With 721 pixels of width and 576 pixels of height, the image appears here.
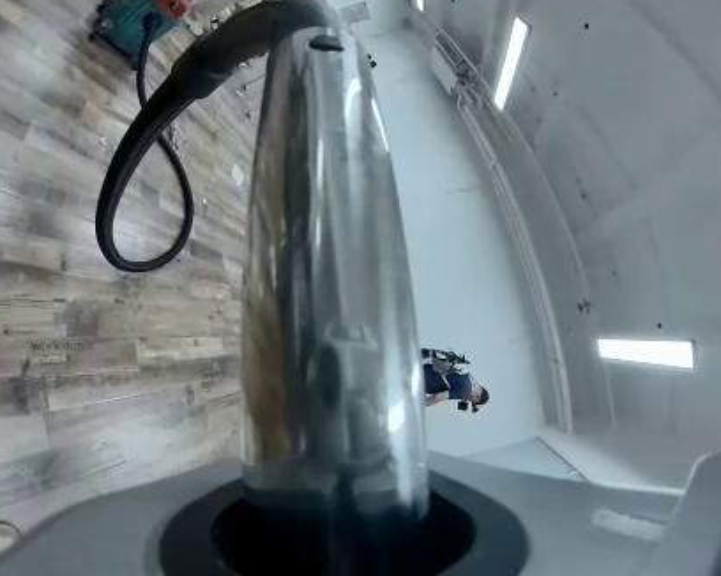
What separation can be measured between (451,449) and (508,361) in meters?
1.47

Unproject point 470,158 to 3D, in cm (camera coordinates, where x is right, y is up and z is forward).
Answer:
(175.4, 206.4, 399.4)

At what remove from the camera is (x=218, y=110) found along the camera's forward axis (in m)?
1.75

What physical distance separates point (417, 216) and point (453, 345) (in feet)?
6.32

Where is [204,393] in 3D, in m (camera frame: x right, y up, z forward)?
(-0.652, -0.434, 0.954)

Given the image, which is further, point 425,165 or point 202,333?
point 425,165

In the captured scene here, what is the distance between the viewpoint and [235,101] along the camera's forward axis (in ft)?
7.08

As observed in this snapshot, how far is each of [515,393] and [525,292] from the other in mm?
1412

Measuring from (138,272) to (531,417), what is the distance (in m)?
4.46

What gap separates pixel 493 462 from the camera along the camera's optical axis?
9.160 feet

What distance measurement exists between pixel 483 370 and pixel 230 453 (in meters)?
3.40

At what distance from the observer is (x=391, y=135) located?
4.25 meters

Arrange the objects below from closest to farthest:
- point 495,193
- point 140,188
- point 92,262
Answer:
point 92,262, point 140,188, point 495,193

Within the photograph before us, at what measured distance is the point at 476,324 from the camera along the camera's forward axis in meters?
3.59

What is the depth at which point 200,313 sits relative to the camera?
42.73 inches

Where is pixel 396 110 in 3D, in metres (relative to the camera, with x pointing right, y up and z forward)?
(0.671, 3.094, 4.311)

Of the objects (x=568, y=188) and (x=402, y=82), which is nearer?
(x=568, y=188)

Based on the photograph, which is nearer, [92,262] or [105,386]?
[105,386]

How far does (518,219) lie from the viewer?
129.08 inches

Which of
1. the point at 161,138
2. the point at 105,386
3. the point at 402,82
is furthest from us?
the point at 402,82

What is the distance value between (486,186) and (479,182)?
11.9cm

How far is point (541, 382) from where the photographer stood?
331.1 cm

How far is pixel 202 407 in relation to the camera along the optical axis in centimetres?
91.6
